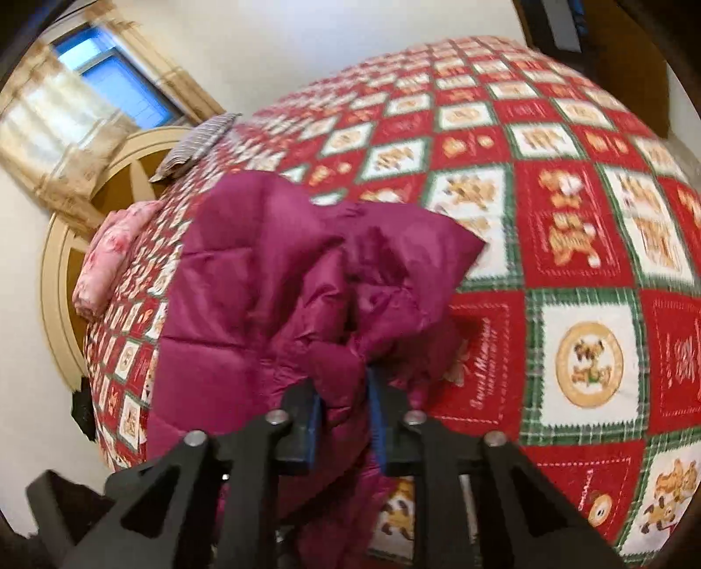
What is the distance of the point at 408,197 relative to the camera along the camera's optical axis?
0.243 meters

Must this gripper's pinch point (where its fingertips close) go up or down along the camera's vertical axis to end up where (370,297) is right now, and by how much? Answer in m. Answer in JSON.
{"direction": "up", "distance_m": 0.037}

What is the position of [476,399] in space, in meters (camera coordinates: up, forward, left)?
(-0.057, 0.133, -0.075)

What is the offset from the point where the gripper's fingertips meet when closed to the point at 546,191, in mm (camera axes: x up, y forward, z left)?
(129, 38, -169)

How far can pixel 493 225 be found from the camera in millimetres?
182

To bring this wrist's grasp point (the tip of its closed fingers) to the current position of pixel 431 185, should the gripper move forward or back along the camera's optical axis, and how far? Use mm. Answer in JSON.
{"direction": "forward", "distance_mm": 107}

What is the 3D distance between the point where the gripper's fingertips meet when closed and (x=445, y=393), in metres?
0.062

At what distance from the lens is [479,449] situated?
0.212 feet

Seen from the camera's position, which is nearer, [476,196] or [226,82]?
[476,196]

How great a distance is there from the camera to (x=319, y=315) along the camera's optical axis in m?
0.105

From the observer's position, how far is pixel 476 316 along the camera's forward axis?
15.8cm

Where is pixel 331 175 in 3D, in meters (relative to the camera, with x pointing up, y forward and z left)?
(0.168, 0.335, 0.019)

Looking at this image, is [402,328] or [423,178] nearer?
[402,328]

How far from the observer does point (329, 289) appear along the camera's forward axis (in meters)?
0.108

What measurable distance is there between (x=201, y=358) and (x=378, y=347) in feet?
0.279

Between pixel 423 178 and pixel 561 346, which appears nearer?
pixel 561 346

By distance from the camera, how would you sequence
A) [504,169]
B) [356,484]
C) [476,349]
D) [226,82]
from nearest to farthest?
[356,484]
[476,349]
[504,169]
[226,82]

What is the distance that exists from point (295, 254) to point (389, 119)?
0.374 meters

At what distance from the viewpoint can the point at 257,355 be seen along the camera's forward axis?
0.118m

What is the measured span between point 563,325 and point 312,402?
5.89 inches

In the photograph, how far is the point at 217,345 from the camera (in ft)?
0.384

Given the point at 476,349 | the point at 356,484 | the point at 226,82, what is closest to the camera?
the point at 356,484

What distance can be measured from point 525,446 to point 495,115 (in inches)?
14.16

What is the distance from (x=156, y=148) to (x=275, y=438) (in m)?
1.823

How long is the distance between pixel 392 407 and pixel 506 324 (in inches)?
4.14

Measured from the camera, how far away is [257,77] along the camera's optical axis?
1.463m

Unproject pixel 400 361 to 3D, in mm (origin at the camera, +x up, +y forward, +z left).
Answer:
(-27, 117, -25)
